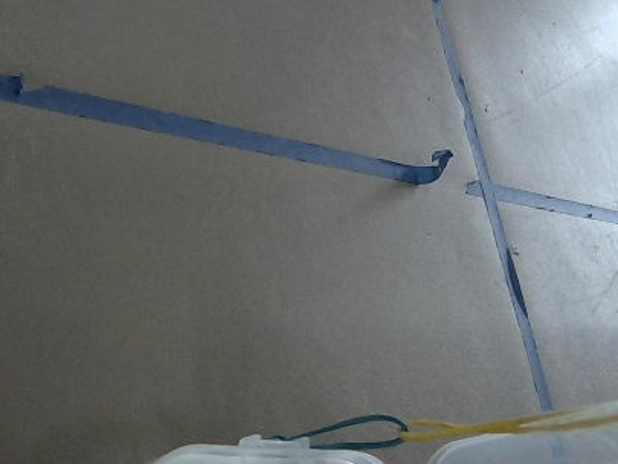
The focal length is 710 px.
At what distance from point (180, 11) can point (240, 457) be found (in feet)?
0.641

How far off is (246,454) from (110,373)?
0.176 ft

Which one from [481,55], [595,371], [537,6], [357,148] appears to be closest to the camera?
[357,148]

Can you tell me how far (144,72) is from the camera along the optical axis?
0.927ft

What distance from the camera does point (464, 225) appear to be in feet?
1.276

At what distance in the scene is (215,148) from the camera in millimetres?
292

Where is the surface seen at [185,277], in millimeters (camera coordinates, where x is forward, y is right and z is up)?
(259, -45, -17)

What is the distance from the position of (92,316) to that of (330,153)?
151 mm

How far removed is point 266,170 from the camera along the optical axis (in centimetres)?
30.6

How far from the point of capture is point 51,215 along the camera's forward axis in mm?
233

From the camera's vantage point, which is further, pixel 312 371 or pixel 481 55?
pixel 481 55

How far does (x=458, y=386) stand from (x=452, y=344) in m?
0.021

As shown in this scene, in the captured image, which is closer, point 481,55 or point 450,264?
point 450,264

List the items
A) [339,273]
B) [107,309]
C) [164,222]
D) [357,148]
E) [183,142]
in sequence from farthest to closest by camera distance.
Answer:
[357,148]
[339,273]
[183,142]
[164,222]
[107,309]

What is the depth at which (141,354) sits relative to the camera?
23.5 centimetres

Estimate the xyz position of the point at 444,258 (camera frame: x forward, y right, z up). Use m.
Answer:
(0.366, 0.069, -0.014)

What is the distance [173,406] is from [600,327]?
1.004 ft

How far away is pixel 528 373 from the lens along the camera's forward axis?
37.6cm

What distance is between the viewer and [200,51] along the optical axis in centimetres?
30.8

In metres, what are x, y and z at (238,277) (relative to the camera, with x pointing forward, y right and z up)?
(0.275, -0.027, -0.018)

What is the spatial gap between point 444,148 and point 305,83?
0.329 ft

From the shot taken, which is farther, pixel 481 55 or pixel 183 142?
pixel 481 55

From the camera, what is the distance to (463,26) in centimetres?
47.3
